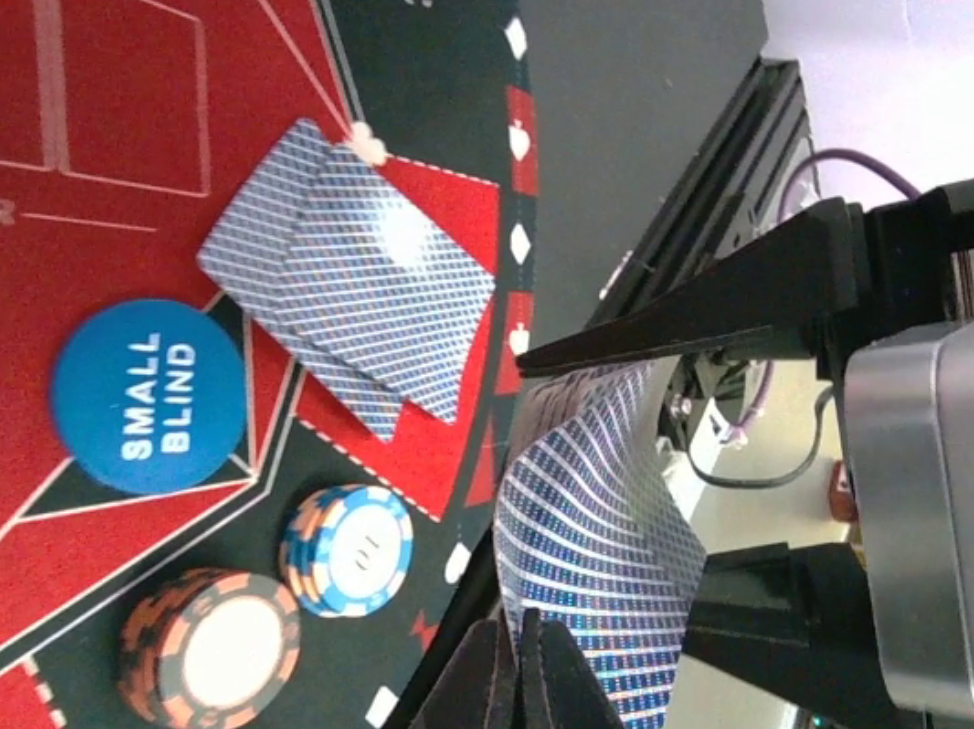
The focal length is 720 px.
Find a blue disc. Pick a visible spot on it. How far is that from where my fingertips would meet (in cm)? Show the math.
Where the fingertips would meet: pixel (519, 656), depth ≈ 9.6 cm
Blue disc: pixel (148, 380), depth ≈ 17.4 cm
Forward = object depth - fingertip depth = 17.4 - 9.6 = 7.8 cm
Right of the fingertips ≈ -9.0 cm
Down from the fingertips ≈ -4.0 cm
Distance = √(forward² + right² + down²) = √(7.8² + (-9.0)² + (-4.0)²) = 12.6 cm
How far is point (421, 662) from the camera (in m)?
0.276
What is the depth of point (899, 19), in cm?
56.9
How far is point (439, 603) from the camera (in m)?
0.270
